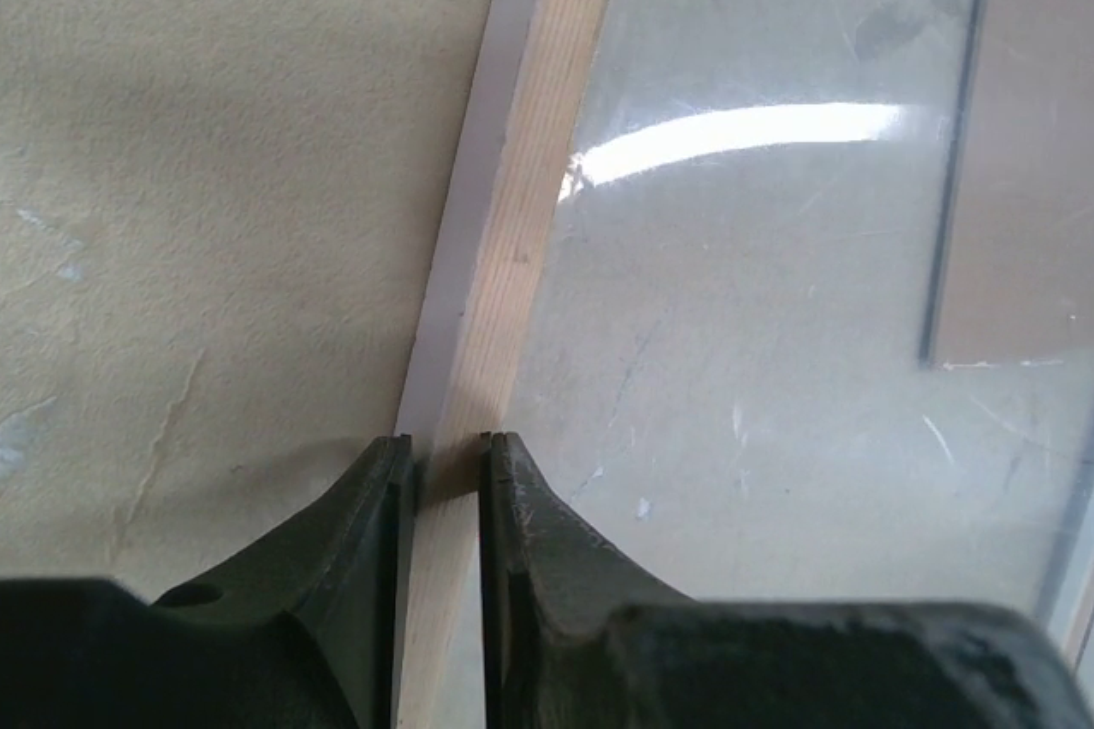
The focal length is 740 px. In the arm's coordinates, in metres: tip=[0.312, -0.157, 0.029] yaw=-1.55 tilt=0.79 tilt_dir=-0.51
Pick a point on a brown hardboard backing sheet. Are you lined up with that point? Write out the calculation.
Brown hardboard backing sheet: pixel (1060, 190)
Going straight down, the gripper lands at: (437, 440)
Offset right in the image ≈ 0.249 m
Offset up in the image ≈ 0.054 m
Image right, in the arm's axes = (cos(yaw), sin(yaw)) = (cos(-1.55), sin(-1.55)) = (0.021, -1.000)
Image up, in the arm's axes = (-sin(yaw), cos(yaw)) = (1.000, 0.021)
Move = offset right × image right + offset up × image up = 0.249 × (0.021, -1.000) + 0.054 × (1.000, 0.021) = (0.059, -0.248) m
New position = tip + move = (0.312, -0.157) + (0.059, -0.248) = (0.371, -0.405) m
Length of the move = √(0.059² + (-0.248)²) = 0.255 m
Lined up (within 0.02 m)? 0.255 ≥ 0.02, so no
